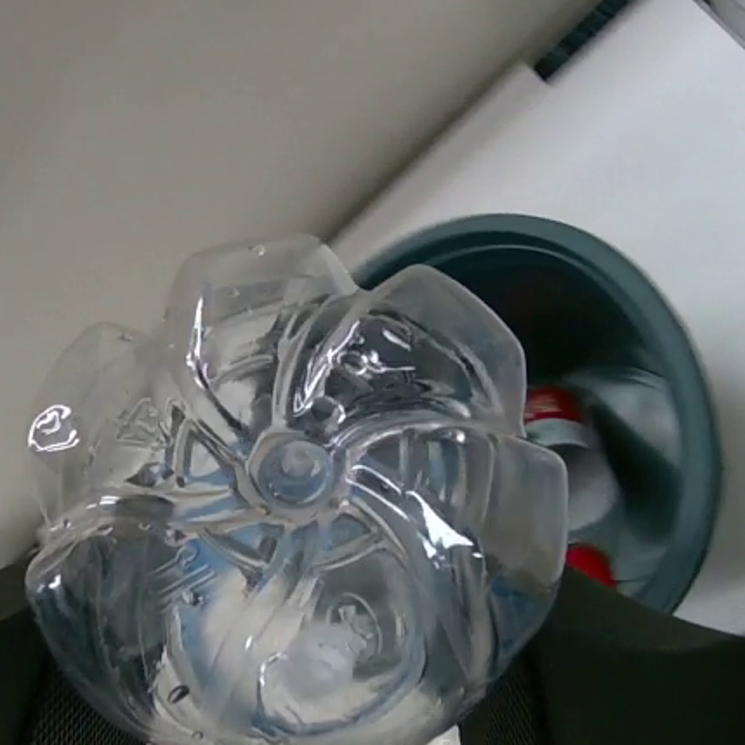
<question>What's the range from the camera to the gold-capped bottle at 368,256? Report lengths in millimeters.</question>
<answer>I can't answer that: there isn't a gold-capped bottle in the photo.</answer>
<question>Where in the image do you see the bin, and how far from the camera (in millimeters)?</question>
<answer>690,424, 255 mm</answer>
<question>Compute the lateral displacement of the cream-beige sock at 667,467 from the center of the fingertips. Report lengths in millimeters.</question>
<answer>No cream-beige sock in view, so I can't say.</answer>
